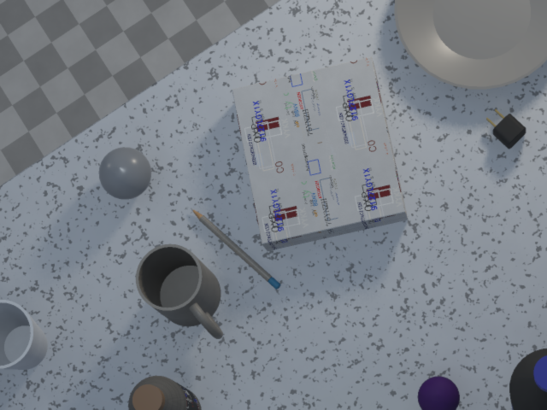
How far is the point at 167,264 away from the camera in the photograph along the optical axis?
1.759 meters

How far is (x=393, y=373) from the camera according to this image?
173.1 cm

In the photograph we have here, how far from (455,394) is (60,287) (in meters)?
0.446

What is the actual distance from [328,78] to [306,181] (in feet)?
0.378

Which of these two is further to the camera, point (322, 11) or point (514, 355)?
point (322, 11)

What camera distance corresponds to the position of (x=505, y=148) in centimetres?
176.7

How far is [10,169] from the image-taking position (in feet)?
8.671

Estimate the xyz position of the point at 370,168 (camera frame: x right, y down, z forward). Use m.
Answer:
(0.102, -0.038, 1.746)

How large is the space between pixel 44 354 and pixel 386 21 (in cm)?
51.8

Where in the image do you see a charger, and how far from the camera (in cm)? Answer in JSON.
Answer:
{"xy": [508, 130], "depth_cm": 174.6}

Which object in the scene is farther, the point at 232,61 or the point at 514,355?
the point at 232,61

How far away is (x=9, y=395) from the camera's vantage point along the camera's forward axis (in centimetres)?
179.1

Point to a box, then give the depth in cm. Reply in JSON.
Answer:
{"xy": [319, 155], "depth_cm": 175.8}

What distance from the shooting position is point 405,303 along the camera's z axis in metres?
1.746

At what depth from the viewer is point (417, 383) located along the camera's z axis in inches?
67.89

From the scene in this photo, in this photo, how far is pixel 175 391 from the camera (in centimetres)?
166.5

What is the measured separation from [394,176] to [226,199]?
0.190 m

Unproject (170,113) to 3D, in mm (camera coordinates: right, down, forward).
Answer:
(-113, -101, 1836)
